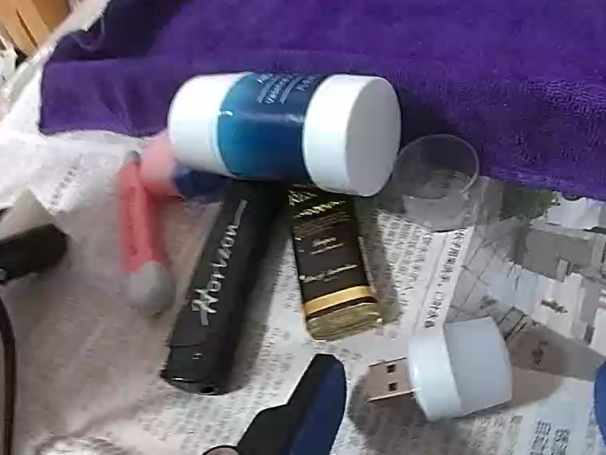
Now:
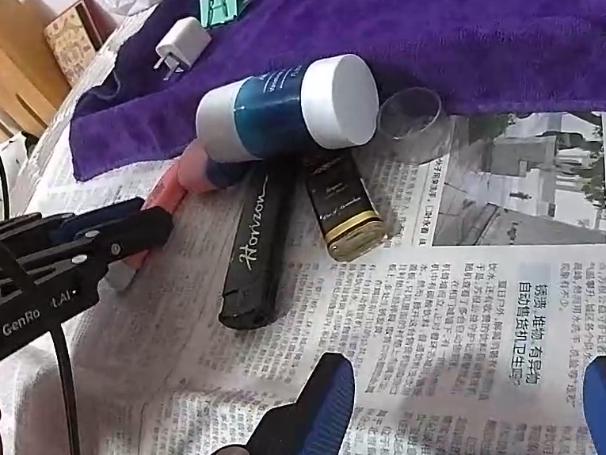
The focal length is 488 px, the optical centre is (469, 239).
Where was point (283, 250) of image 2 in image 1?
[249, 304]
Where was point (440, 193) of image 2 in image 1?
[456, 279]
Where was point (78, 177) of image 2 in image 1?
[42, 128]
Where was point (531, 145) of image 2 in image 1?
[576, 241]
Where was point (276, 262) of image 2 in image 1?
[238, 319]
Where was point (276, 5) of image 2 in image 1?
out of view
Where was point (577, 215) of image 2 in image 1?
out of view
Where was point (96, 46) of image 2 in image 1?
out of view
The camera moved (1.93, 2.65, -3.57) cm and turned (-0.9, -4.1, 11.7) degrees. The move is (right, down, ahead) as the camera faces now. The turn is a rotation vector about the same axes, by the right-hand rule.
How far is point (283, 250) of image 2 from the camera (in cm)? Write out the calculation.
In image 1: (249, 304)
Lens distortion: too large to triangulate
Depth by eye ≈ 18.5 cm
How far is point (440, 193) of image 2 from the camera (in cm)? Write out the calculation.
In image 1: (456, 279)
Lens distortion: small
Corrected for the turn = (456, 279) rotated by (0.9, 4.1, -11.7) degrees = (498, 270)
Shift in y = 270 - 193 = 77 px
Pixels from centre = 270 - 239 = 31 px
Depth = (focal length * move down - pixels from centre * move ahead) / shift = (488 * 2.65 - 31 * (-3.57)) / 77 = (1293.2 - (-110.67)) / 77 = 1403.87 / 77 = 18.2 cm
